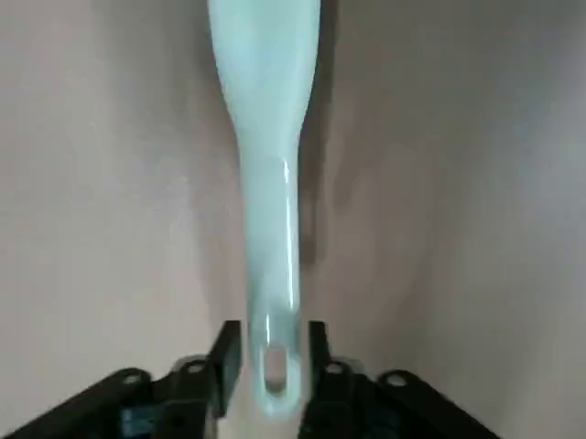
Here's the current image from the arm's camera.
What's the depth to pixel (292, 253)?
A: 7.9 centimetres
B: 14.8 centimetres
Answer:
B
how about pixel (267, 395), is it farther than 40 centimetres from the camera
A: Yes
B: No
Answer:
B
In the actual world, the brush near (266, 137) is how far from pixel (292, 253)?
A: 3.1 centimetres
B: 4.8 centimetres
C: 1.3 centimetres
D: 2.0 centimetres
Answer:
B
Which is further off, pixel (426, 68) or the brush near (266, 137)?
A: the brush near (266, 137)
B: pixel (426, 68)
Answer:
B
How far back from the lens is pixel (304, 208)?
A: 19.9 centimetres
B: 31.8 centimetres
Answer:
A
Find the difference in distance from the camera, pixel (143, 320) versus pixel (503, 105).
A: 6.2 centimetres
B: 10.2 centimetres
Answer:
A
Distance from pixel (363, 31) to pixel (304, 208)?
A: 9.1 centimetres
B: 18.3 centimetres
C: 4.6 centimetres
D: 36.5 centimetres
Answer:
A
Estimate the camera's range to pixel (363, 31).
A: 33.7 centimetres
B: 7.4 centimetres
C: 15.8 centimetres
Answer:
C
